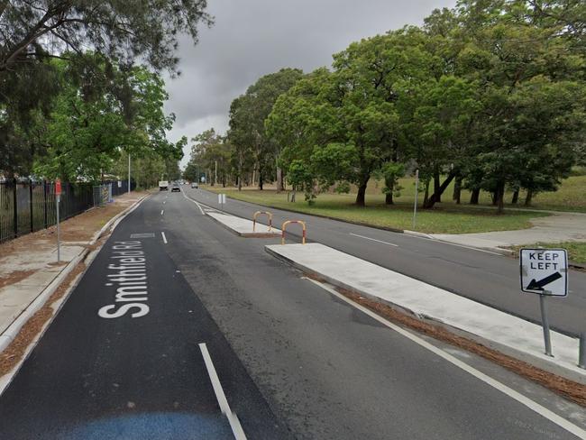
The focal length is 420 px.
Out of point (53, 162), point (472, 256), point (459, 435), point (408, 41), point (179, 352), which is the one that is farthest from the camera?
point (408, 41)

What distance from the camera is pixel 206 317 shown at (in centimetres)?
654

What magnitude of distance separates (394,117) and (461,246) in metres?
16.9

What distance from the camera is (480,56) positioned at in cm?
2955

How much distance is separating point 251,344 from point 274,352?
15.2 inches

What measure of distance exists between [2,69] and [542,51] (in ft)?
98.8

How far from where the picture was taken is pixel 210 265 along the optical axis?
421 inches

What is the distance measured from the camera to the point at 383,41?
32719 millimetres

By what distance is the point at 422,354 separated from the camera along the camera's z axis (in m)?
5.18

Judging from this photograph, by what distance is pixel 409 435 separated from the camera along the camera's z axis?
11.5ft

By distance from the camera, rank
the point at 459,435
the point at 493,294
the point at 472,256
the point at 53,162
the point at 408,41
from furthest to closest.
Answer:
1. the point at 408,41
2. the point at 53,162
3. the point at 472,256
4. the point at 493,294
5. the point at 459,435

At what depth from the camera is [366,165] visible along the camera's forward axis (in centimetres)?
3372

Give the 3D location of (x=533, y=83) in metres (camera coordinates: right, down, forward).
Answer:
(15.32, -8.71, 26.73)

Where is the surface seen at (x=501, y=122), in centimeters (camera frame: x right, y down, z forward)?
(1380, -647, 2772)

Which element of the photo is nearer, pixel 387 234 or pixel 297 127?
pixel 387 234

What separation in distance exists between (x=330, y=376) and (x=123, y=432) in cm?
212

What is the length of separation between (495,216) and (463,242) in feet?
40.6

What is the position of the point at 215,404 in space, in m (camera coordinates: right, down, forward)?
(-0.73, 1.74, 3.96)

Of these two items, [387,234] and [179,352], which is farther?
[387,234]

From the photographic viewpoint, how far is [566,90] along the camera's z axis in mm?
25297

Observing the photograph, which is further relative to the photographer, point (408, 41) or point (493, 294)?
point (408, 41)

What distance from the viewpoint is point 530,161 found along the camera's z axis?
2545cm

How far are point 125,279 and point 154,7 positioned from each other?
6.82 m
